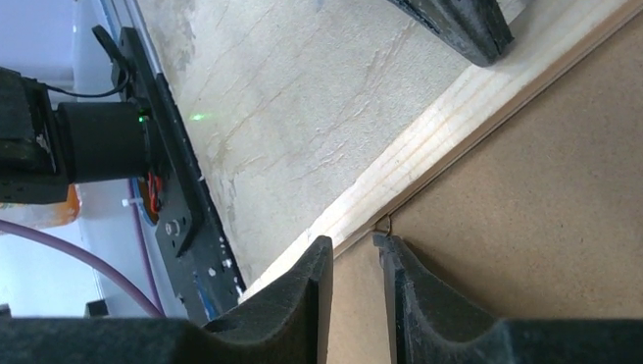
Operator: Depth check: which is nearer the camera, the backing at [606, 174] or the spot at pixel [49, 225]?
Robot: The backing at [606, 174].
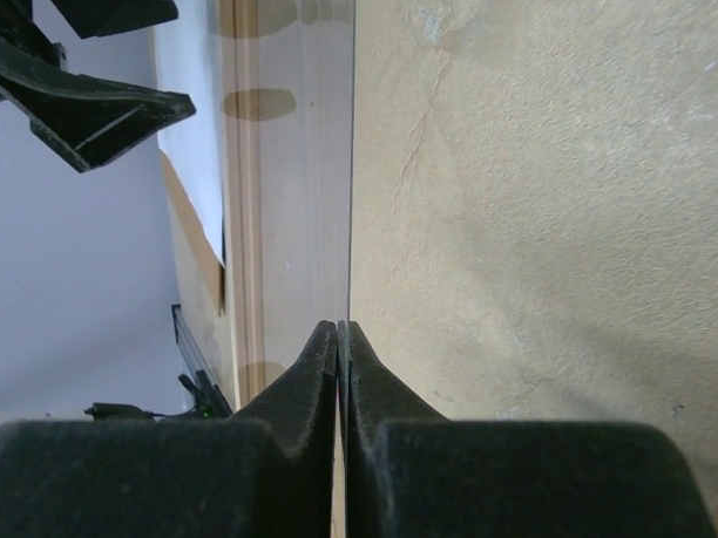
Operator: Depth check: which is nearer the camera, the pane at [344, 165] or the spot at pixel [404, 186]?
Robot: The spot at pixel [404, 186].
